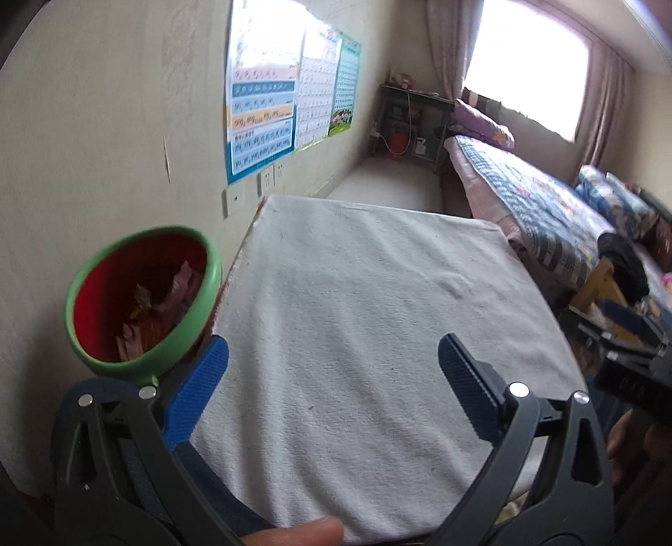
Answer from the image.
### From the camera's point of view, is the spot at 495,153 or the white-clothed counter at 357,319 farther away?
the spot at 495,153

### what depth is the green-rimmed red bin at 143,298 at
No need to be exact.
35 cm

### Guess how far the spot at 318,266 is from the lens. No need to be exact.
36 cm

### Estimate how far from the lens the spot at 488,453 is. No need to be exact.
18 cm

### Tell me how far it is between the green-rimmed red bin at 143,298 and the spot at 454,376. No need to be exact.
46 cm

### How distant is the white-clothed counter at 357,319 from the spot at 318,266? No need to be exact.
10 cm

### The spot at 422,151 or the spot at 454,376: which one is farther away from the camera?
the spot at 422,151

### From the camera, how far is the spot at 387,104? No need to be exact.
214 cm

